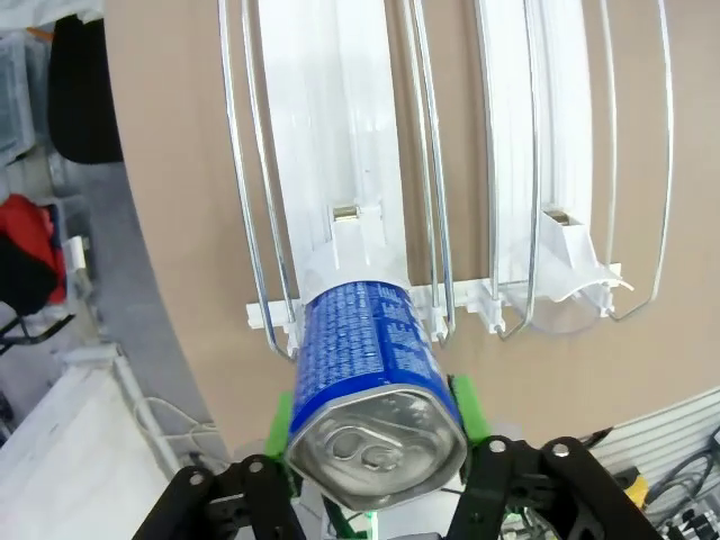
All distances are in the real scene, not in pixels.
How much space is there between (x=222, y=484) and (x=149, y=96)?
0.209 metres

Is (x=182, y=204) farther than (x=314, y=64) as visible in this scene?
Yes

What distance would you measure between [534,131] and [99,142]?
794mm

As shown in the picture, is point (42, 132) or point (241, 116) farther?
point (42, 132)

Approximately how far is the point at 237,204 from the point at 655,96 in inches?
10.79

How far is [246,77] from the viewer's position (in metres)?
0.192

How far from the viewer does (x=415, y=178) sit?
0.217 metres

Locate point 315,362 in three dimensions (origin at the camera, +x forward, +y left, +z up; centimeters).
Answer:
(12.6, 1.7, -2.3)

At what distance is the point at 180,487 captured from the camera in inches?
3.64

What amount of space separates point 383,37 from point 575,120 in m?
0.118

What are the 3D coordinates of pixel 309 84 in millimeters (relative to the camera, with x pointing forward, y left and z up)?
(193, 31, 108)

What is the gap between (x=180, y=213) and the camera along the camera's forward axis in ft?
0.730

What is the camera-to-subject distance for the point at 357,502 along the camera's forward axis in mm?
114

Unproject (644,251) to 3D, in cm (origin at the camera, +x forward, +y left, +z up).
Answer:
(24.0, -19.4, 2.8)

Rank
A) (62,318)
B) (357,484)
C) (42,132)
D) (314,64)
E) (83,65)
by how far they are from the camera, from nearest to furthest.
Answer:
(357,484) < (314,64) < (83,65) < (42,132) < (62,318)

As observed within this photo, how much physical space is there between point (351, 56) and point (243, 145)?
7.6cm

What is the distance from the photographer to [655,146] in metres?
0.210

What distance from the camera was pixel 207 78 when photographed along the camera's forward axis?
19.1cm

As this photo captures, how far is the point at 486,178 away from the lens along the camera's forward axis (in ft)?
0.713

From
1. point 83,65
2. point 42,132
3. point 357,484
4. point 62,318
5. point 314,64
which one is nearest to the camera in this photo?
point 357,484

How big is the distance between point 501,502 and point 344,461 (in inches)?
1.80

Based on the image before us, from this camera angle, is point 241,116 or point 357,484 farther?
point 241,116

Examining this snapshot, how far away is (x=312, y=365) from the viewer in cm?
12.7
